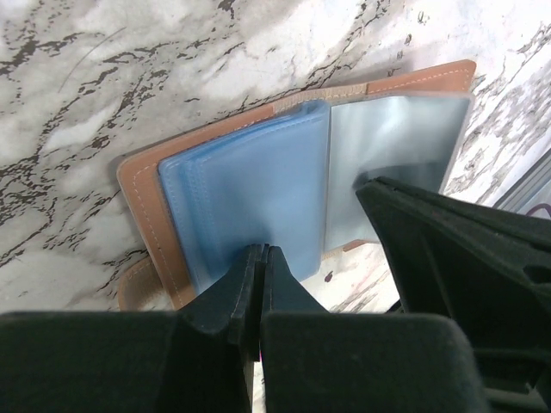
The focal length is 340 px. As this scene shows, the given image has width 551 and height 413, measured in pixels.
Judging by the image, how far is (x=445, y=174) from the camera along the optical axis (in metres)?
0.176

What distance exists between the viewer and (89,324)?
33 mm

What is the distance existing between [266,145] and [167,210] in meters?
0.041

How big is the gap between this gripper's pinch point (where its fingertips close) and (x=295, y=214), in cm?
2.2

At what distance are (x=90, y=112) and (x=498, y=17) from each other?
0.229m

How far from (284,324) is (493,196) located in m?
0.433

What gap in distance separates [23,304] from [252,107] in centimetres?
9.9

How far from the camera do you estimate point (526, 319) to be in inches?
4.46

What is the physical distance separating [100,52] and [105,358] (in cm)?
8.2

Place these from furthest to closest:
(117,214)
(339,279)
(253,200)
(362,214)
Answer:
(339,279), (362,214), (253,200), (117,214)

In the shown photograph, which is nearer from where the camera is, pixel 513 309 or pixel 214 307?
pixel 214 307

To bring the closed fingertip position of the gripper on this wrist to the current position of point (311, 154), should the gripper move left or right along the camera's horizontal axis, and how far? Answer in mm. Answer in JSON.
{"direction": "right", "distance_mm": 20}

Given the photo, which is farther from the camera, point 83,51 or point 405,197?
point 405,197

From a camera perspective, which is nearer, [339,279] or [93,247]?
[93,247]

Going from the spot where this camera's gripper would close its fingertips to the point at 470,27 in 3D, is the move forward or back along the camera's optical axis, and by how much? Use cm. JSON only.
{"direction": "forward", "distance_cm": 3.6}

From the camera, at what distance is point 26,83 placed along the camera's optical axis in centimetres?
7.9

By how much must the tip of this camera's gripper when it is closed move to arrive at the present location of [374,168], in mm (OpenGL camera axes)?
(53, 39, -14)

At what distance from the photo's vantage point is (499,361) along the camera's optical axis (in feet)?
0.390

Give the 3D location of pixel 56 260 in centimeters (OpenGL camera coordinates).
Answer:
(-6.9, -1.6, -10.5)

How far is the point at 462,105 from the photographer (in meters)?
0.149

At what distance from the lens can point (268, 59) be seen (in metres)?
0.117

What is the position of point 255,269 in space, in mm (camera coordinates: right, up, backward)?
(-8, -19, -110)

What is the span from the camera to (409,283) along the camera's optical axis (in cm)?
15.7

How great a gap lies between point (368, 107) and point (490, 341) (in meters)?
0.102

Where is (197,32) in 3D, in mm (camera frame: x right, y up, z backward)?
(-24, 52, -98)

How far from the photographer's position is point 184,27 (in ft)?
0.311

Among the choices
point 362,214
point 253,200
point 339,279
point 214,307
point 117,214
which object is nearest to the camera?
point 214,307
